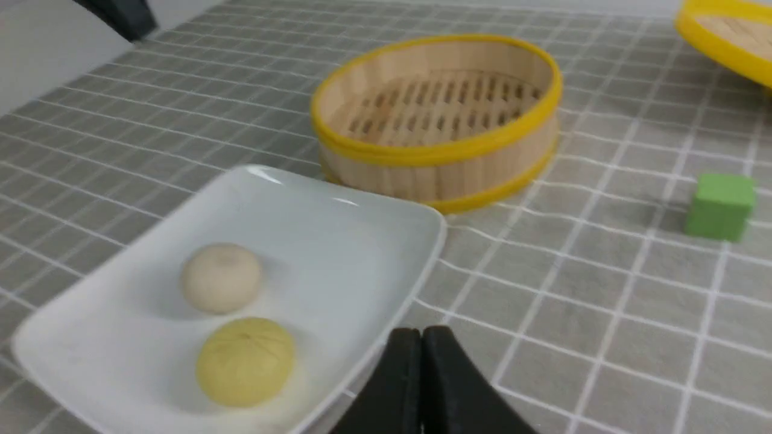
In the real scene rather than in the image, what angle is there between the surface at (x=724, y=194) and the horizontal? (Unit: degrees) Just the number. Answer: 3
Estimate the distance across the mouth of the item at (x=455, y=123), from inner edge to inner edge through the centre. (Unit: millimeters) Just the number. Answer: 218
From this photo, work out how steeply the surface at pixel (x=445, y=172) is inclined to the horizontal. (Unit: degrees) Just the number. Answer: 86
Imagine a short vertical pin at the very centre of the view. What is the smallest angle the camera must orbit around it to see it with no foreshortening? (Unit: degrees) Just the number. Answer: 37
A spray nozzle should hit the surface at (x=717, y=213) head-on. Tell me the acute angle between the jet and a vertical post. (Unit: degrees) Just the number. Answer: 88
